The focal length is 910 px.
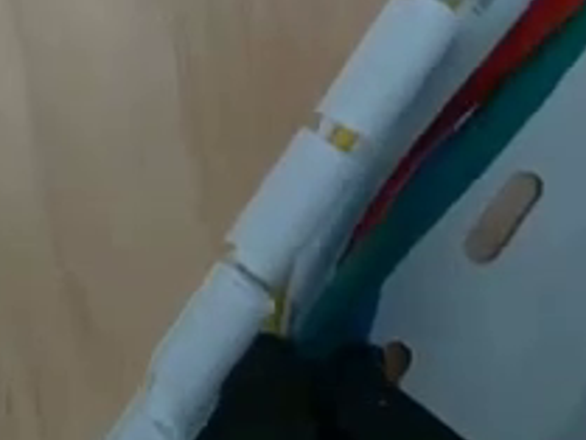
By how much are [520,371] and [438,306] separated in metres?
0.014

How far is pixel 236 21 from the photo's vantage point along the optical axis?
11.8 centimetres

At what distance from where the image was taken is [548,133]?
11.8 cm

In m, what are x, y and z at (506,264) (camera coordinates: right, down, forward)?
(0.027, 0.006, 0.120)

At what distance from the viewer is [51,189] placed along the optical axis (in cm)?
12.1

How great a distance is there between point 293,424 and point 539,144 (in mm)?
56

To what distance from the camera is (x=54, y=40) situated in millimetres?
119

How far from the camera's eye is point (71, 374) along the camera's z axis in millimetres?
123

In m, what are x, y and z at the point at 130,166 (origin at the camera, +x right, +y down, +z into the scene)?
(-0.022, -0.007, 0.120)

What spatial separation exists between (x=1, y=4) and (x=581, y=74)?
2.99 inches

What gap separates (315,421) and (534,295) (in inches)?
1.88

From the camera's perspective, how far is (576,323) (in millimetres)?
120

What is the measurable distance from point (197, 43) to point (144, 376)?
45 millimetres

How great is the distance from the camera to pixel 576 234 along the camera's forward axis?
0.390ft

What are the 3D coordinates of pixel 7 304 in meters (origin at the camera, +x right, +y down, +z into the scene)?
(-0.039, 0.012, 0.122)

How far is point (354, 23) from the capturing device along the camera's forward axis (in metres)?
0.117

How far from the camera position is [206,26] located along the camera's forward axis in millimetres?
118
